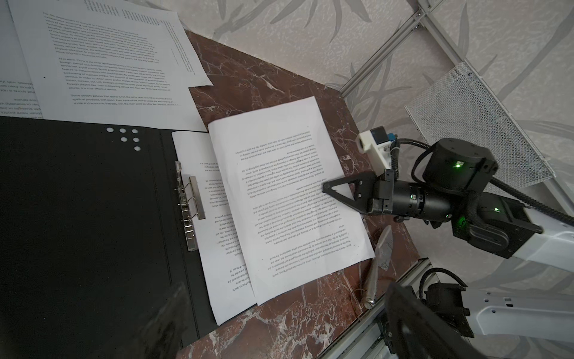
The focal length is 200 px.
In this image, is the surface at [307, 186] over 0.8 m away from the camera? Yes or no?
no
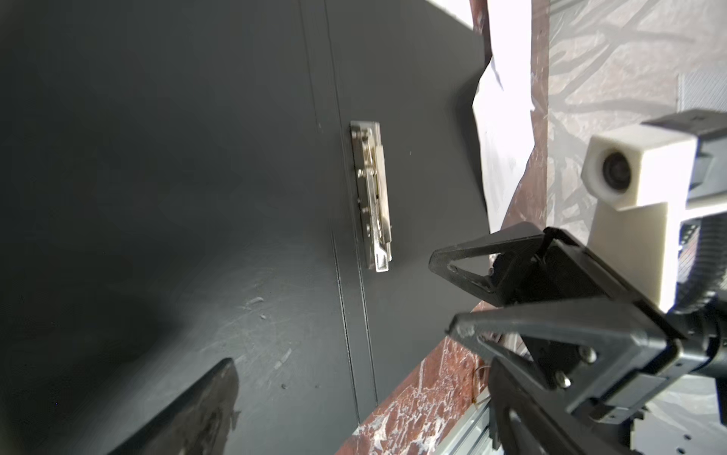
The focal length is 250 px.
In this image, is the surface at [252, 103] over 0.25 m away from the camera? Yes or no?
no
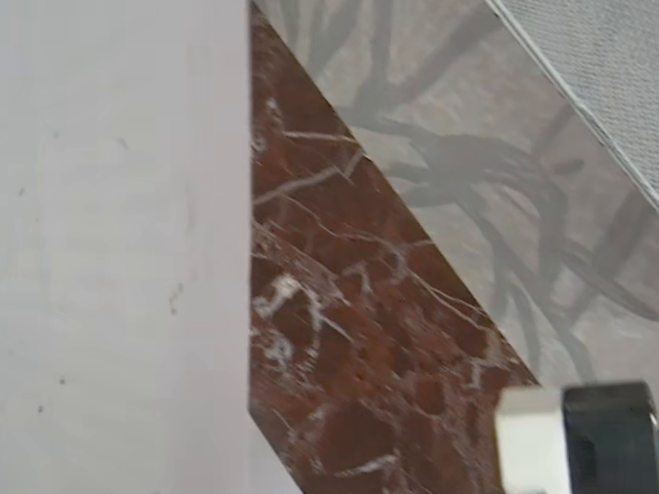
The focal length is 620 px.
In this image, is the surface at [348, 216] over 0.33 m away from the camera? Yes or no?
yes
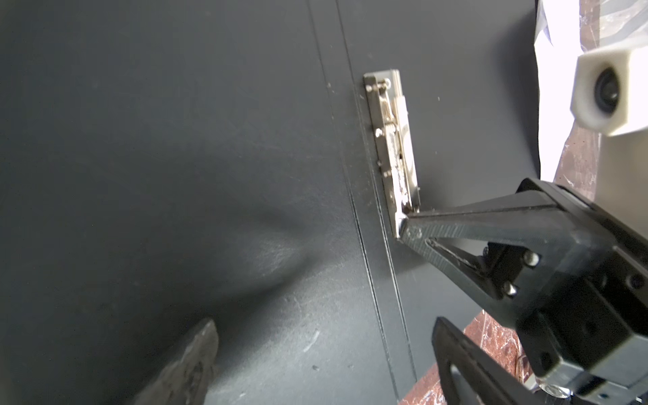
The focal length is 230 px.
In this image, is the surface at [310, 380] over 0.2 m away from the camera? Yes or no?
no
